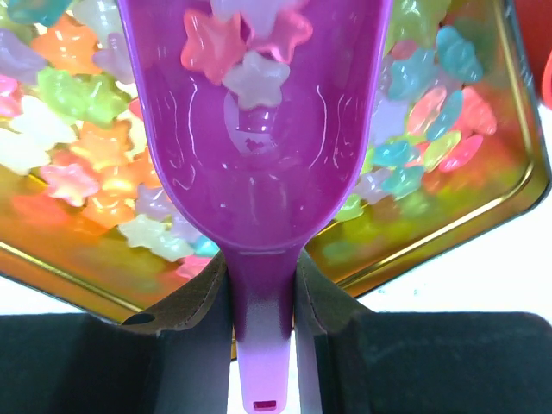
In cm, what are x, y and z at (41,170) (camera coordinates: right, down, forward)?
(-10.1, -1.6, 14.2)

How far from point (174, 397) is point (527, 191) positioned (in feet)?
0.443

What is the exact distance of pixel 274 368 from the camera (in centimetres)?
12.5

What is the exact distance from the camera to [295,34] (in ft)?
0.293

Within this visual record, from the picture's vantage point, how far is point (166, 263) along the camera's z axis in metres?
0.186

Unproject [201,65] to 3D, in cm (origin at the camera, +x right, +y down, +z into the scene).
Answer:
(-2.1, -3.9, 9.3)

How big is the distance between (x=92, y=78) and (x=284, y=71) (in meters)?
0.074

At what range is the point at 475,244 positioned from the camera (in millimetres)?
226

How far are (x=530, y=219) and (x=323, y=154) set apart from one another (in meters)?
0.190

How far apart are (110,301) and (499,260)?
25.2cm

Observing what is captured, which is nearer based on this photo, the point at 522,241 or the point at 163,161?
the point at 163,161

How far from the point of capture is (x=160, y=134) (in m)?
0.090

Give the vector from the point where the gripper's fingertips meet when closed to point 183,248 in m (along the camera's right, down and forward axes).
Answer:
(-0.045, 0.002, 0.033)

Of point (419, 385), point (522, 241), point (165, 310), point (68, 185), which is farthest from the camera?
point (522, 241)

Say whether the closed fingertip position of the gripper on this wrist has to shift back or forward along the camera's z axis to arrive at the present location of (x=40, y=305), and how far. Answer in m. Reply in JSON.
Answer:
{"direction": "forward", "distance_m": 0.062}

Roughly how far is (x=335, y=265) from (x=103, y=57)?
0.145 metres

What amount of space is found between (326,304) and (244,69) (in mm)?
67

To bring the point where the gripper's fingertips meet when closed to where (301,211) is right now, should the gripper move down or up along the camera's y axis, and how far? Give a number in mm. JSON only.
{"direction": "up", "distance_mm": 19}

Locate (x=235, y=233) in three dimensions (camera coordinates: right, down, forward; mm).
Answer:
(-12, 7, 98)

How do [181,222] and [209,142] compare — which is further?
[181,222]

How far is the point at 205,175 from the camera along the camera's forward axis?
99mm

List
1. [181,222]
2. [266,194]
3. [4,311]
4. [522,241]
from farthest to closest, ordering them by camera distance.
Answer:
1. [522,241]
2. [4,311]
3. [181,222]
4. [266,194]

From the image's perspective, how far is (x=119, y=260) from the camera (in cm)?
17.1

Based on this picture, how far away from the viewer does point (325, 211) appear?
0.099 meters

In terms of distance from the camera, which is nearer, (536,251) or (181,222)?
(181,222)

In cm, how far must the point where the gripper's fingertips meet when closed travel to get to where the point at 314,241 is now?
4.8

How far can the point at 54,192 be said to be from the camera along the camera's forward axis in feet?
0.487
